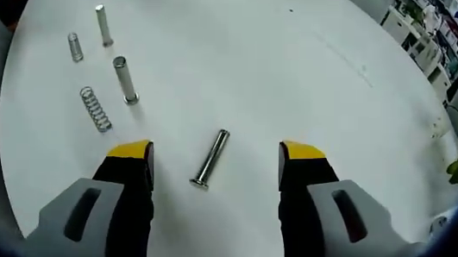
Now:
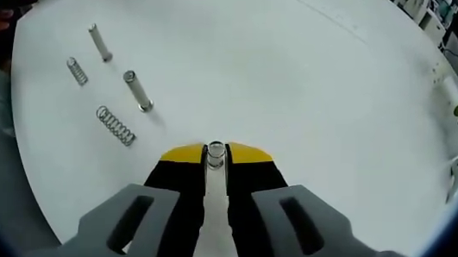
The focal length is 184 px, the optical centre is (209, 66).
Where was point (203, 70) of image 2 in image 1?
[200, 77]
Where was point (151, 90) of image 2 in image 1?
[141, 84]
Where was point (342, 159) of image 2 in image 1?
hidden
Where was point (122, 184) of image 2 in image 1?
[84, 170]
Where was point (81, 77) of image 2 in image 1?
[77, 54]
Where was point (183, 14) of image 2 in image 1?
[194, 19]
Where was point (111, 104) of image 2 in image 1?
[97, 88]
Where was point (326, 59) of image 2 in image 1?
[329, 95]
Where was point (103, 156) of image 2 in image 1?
[74, 136]
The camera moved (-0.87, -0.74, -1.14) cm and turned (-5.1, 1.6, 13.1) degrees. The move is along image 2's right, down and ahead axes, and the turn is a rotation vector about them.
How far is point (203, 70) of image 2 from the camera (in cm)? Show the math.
Match in image 1: (200, 77)
Lens distortion: small
Without the rotation = (200, 77) rotated by (5.1, -1.6, -13.1) degrees = (196, 63)
Disparity in x = 196 - 203 = -7 px, too small to triangulate
Depth ~ 22.4 cm
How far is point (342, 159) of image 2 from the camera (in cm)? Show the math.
Match in image 1: hidden, so can't triangulate
Depth ~ 14.8 cm
